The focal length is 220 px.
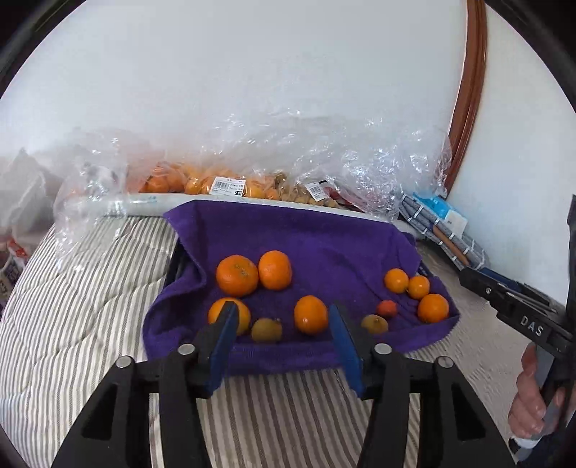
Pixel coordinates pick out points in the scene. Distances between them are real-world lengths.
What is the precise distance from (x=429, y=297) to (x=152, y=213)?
1.279 ft

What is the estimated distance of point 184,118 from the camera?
0.334 metres

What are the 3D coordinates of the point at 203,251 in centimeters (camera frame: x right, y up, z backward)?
(-9.3, -0.2, -24.1)

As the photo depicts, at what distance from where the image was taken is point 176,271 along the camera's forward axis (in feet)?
0.604

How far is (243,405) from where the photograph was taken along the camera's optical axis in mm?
135

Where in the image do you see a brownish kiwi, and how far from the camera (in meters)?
(266, 330), 0.168 meters

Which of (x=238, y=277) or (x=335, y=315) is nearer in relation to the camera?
(x=335, y=315)

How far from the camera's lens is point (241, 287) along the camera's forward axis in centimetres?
19.7

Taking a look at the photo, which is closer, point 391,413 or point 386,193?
point 391,413

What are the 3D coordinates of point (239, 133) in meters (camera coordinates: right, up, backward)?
(-0.083, 0.214, -0.359)

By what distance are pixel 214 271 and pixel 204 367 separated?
16.8cm

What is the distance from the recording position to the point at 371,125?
1.087 feet

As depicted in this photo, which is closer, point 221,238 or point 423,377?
point 423,377

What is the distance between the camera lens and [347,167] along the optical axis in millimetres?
395

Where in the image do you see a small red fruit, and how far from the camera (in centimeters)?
[387,309], 21.6 centimeters

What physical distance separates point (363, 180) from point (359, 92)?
220mm

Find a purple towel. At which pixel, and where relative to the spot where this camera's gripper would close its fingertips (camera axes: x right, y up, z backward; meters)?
(317, 238), offset (0.047, 0.051, -0.183)

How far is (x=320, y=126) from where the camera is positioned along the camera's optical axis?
0.386m

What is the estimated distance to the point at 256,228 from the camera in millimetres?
296

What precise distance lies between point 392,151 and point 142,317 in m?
0.441
